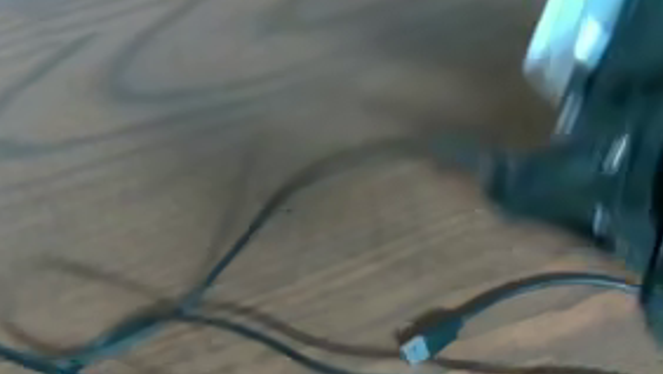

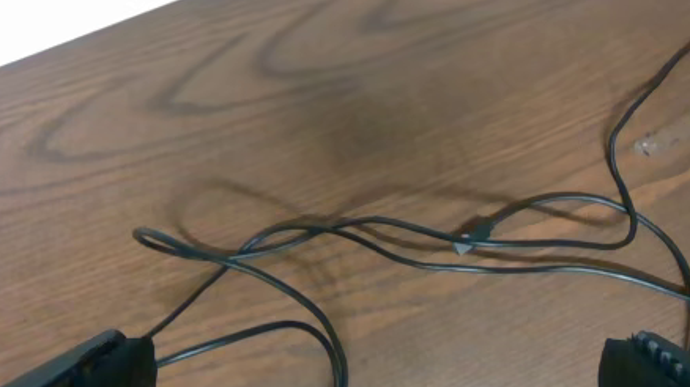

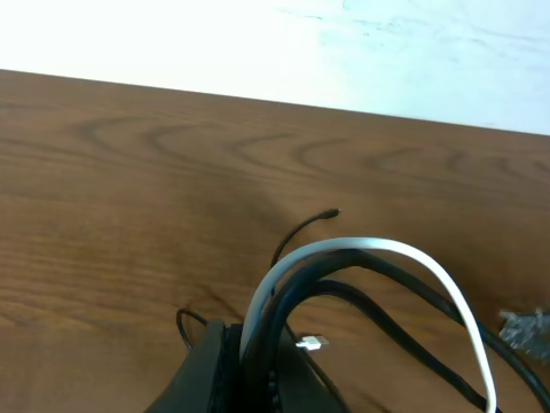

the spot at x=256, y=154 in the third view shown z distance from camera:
0.508 meters
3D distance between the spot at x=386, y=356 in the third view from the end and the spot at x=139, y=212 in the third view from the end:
0.156 meters
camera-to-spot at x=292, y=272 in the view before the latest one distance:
0.392 meters
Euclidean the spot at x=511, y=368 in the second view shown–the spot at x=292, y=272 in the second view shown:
0.172 meters
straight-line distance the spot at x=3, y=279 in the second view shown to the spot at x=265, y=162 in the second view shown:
0.223 meters
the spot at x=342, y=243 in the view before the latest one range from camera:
0.395 meters
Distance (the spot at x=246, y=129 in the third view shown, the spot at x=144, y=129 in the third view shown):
0.141 meters
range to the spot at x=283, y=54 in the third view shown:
0.508 meters
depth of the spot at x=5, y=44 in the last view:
0.459 meters
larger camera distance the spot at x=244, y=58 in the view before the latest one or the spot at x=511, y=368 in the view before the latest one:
The spot at x=244, y=58 in the view before the latest one
